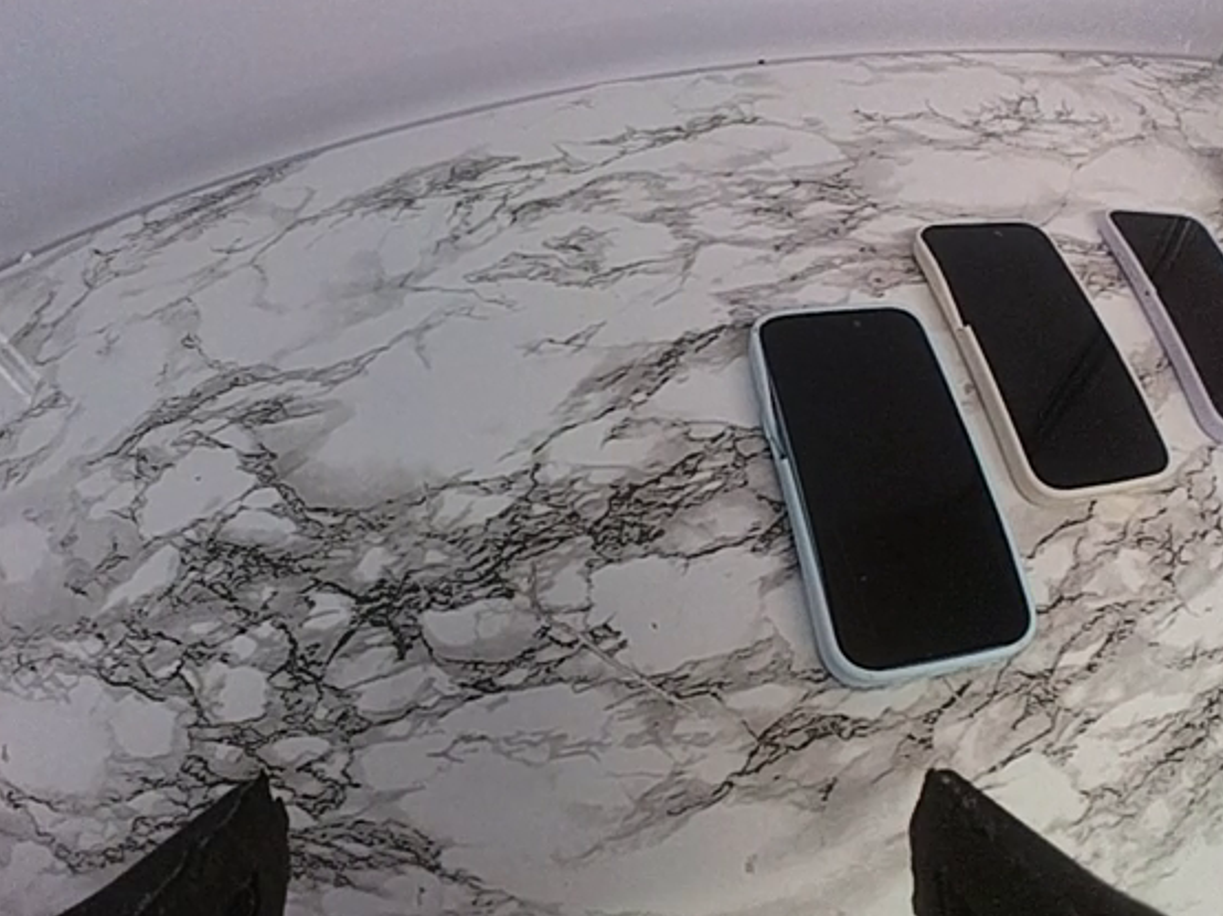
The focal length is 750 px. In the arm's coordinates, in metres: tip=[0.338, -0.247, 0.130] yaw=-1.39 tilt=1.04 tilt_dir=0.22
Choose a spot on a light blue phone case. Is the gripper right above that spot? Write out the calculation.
Light blue phone case: at (857, 676)
Where the gripper would land: (630, 867)
Error right in the image ≈ 0.070 m
Error up in the image ≈ 0.051 m
Image right, in the arm's axes = (cos(yaw), sin(yaw)) = (cos(-1.39), sin(-1.39)) = (0.180, -0.984)
Image up, in the arm's axes = (-sin(yaw), cos(yaw)) = (0.984, 0.180)
Move = error right × image right + error up × image up = 0.070 × (0.180, -0.984) + 0.051 × (0.984, 0.180) = (0.063, -0.060) m
New position = tip + move = (0.338, -0.247) + (0.063, -0.060) = (0.401, -0.307) m
Distance to move = √(0.063² + (-0.060)²) = 0.087 m
Lined up (within 0.02 m)? 0.087 ≥ 0.02, so no
